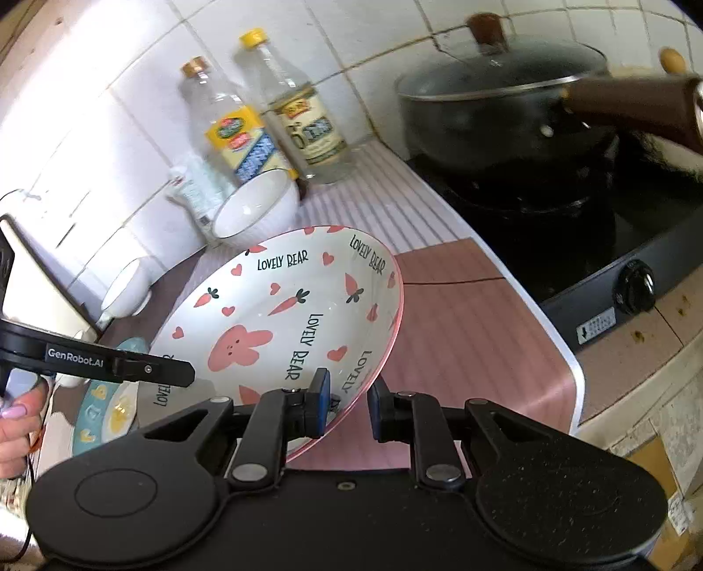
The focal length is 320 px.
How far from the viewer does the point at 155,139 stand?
1.269 feet

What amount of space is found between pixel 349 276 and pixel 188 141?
394 millimetres

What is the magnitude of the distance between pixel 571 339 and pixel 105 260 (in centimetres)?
72.6

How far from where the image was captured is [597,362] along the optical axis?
229mm

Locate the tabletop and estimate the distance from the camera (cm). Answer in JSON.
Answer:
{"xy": [478, 333], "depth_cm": 19.6}

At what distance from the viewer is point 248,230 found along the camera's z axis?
13.25 inches

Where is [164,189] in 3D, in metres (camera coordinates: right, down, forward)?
(-0.298, -0.187, 0.447)

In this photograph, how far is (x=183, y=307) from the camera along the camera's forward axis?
0.231 metres

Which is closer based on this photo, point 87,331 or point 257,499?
point 257,499

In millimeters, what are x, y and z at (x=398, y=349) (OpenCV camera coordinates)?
(35, 30, 219)

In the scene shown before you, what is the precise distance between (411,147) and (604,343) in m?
0.392

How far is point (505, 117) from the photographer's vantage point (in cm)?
20.7

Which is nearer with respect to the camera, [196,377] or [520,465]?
[520,465]

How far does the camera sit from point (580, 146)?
19.5 centimetres

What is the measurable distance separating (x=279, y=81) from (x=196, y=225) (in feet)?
0.916

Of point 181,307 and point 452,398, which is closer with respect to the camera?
point 452,398

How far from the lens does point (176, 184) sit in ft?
1.400

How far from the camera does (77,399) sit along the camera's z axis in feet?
1.436

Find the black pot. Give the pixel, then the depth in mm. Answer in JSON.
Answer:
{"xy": [505, 118], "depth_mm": 207}
